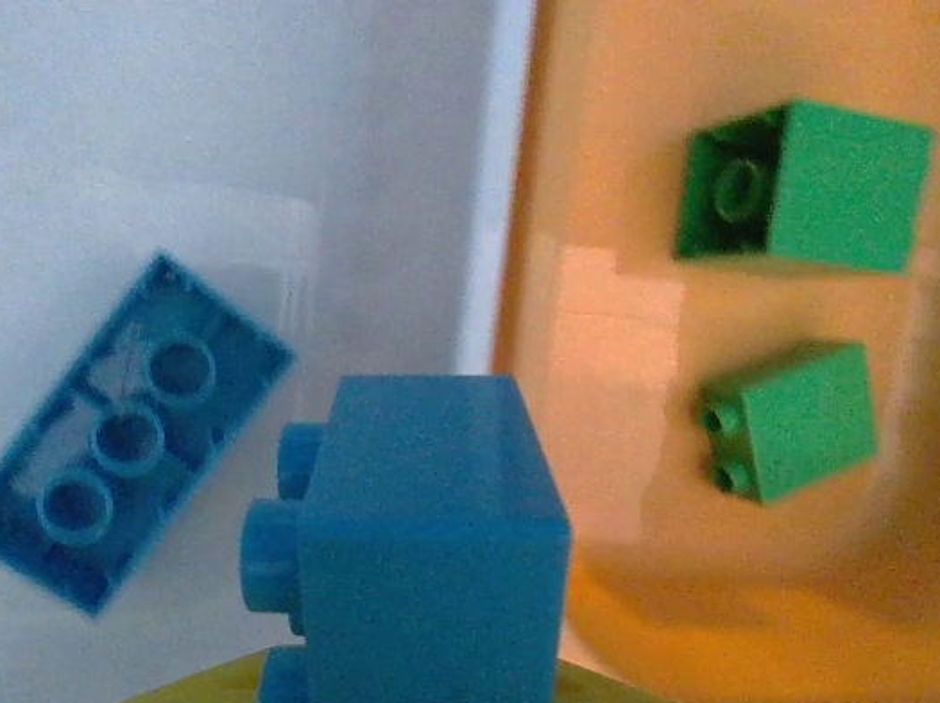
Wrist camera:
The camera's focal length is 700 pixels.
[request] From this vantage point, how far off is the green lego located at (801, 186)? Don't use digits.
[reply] Fourteen centimetres
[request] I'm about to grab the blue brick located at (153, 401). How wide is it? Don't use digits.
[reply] Three centimetres
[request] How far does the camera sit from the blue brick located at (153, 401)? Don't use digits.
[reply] Thirteen centimetres
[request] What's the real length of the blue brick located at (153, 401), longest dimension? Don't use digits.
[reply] Six centimetres
